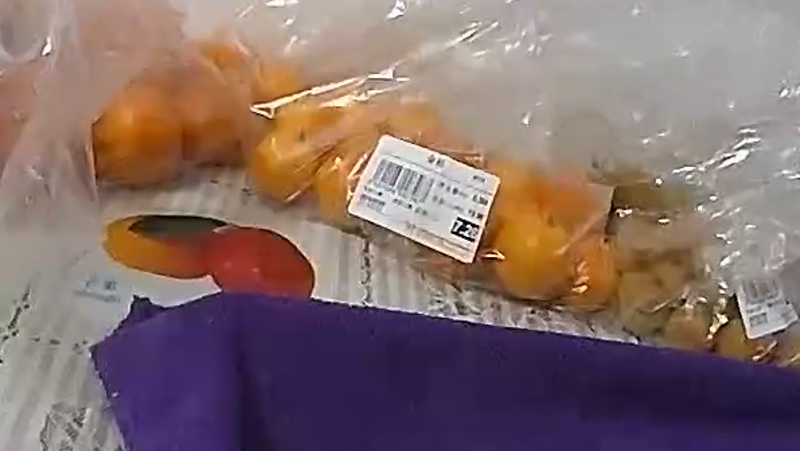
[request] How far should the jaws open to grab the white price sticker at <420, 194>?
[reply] Just about 4 centimeters.
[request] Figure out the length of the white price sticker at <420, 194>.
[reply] Estimated 5 centimeters.
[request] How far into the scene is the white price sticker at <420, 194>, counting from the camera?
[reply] Looks like 33 centimeters.
